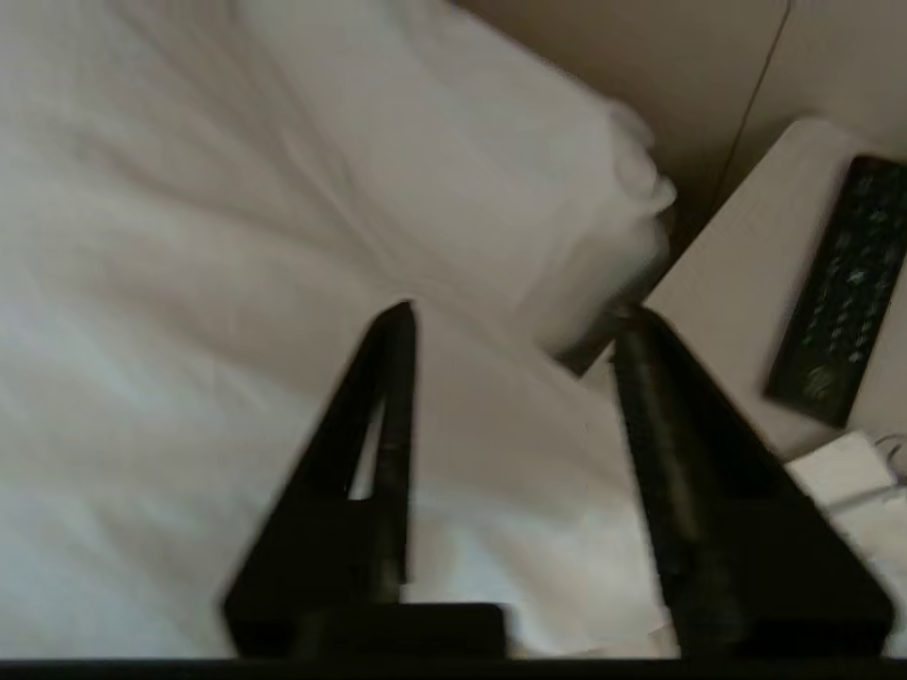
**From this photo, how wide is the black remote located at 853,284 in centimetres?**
Around 5.3 centimeters

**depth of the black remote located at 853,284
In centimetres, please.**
Around 39.7 centimeters

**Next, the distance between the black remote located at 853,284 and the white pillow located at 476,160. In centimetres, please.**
Around 26.0 centimeters

